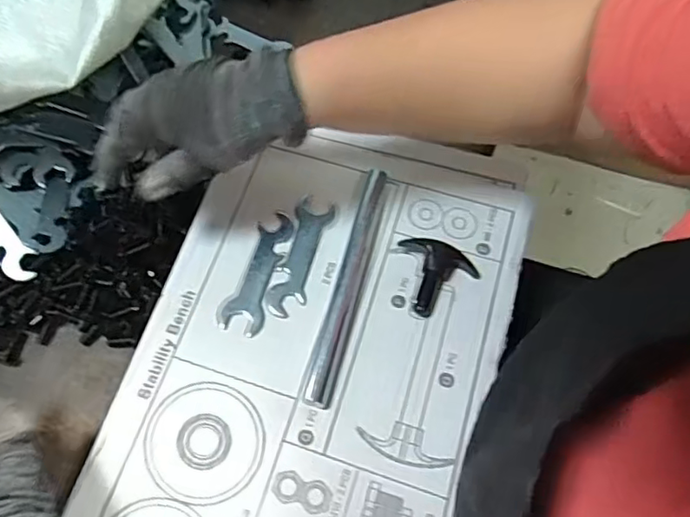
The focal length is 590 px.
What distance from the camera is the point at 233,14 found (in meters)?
0.559

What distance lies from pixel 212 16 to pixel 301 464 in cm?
42.3

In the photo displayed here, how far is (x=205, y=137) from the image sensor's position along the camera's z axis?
1.070ft

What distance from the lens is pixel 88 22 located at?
379mm

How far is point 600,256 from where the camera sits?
1.348 m

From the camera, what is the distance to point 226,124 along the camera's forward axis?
32.3 cm

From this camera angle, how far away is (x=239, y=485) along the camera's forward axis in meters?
0.351

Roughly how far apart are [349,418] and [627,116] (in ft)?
0.754

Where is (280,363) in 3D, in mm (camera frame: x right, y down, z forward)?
(-43, 69, 385)

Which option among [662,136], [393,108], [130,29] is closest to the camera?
[662,136]

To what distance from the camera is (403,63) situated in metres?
0.331

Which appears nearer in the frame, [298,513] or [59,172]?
[298,513]

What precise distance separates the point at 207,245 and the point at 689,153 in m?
0.293

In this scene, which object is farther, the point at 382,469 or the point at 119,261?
the point at 119,261

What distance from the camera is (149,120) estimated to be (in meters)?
0.327

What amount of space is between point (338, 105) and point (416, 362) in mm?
172

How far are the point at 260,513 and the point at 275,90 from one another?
0.245 metres

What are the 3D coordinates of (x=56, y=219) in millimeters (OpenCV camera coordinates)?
(-213, -29, 419)

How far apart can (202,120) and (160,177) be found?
48 millimetres

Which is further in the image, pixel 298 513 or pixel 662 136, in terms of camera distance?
pixel 298 513

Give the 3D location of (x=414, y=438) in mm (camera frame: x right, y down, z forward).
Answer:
(42, 111, 369)

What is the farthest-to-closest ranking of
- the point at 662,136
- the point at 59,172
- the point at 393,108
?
the point at 59,172 → the point at 393,108 → the point at 662,136

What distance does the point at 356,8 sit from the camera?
0.575 meters
